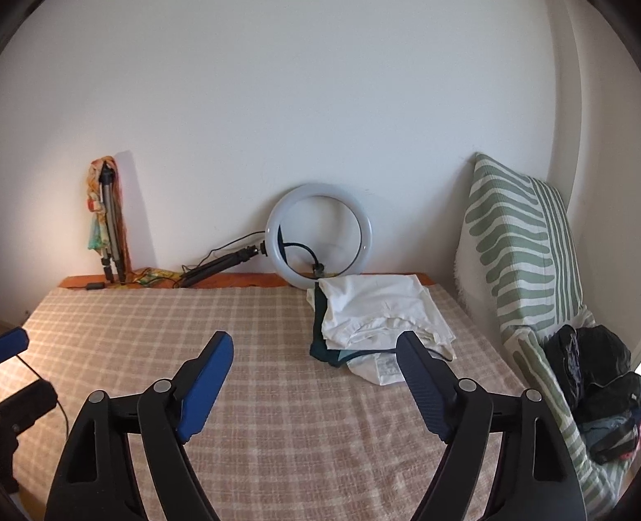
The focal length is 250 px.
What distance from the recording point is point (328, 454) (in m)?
0.258

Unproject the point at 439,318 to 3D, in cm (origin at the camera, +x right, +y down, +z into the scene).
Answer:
(22.7, 11.0, 43.8)

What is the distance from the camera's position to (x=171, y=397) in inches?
2.47

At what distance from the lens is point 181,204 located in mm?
530

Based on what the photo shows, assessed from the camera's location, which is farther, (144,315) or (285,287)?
(285,287)

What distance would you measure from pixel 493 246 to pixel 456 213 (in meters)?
0.175

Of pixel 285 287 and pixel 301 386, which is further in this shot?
pixel 285 287

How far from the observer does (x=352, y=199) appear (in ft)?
1.865

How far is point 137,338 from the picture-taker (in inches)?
14.86

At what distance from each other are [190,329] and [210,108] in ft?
1.530

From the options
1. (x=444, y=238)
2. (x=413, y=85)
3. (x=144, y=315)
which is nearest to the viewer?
(x=144, y=315)

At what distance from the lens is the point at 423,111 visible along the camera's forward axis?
1.747 feet

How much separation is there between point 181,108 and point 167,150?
10.3 cm

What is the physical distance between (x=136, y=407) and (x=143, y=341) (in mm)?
437

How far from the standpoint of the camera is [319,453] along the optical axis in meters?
0.259

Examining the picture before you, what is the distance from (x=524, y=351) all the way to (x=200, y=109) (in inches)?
35.91

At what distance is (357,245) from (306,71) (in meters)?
0.448

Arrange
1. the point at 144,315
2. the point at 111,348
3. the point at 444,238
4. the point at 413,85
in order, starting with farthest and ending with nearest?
the point at 444,238
the point at 413,85
the point at 144,315
the point at 111,348

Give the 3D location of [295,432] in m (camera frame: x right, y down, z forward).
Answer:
(-0.033, 0.231, 0.283)

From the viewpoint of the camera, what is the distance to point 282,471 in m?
0.229

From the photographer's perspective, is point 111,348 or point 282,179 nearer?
point 111,348

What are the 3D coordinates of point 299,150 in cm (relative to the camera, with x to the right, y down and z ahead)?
(-4.7, -24.7, 53.3)

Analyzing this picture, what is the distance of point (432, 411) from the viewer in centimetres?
6.8
